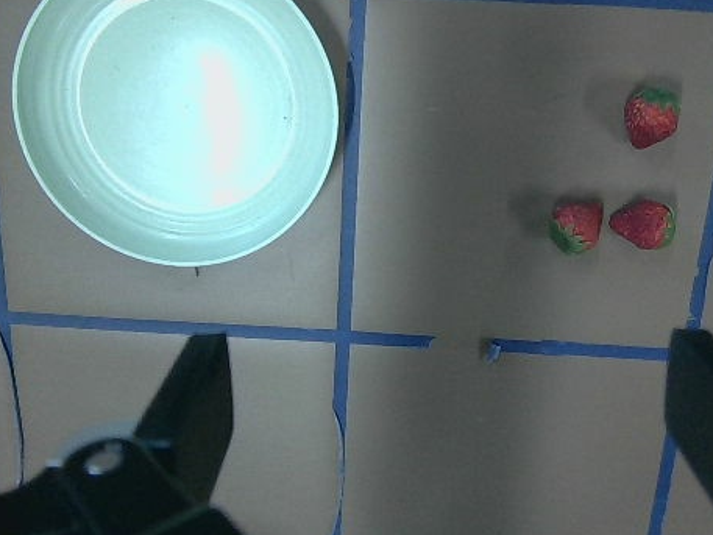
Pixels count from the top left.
Q1. From the camera's point of view, which way should the gripper move to get away from the strawberry at <651, 108>, right or left?
A1. left

Q2. If the strawberry at <651, 108> slid a bit rightward in the camera's view, would the room between it and the gripper become smaller or larger?
A2. larger

